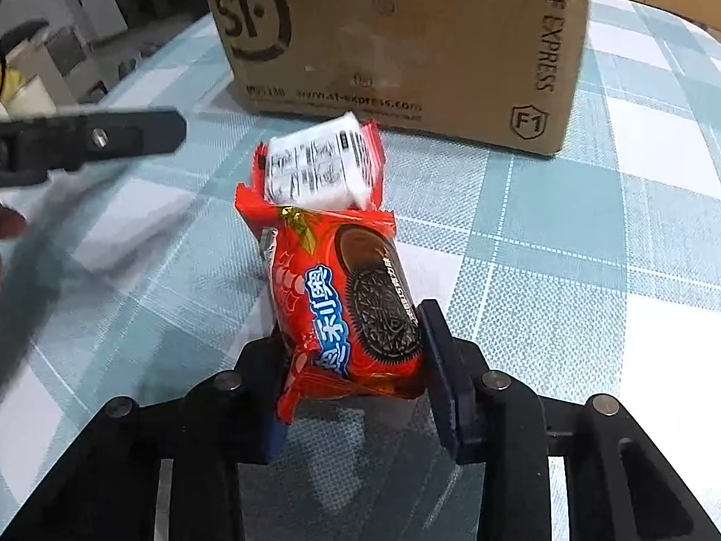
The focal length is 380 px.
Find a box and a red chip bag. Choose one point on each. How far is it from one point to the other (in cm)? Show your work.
Box: pixel (435, 41), depth: about 14.5 cm
Red chip bag: pixel (343, 307), depth: about 10.0 cm
Gap across the image: about 10.7 cm
Depth gap = 14.5 - 10.0 = 4.5 cm
Total distance = sqrt(gap across the image^2 + depth gap^2) = sqrt(10.7^2 + 4.5^2) = 11.6 cm
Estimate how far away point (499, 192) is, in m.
0.174
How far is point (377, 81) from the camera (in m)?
0.179
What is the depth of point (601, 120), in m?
0.194
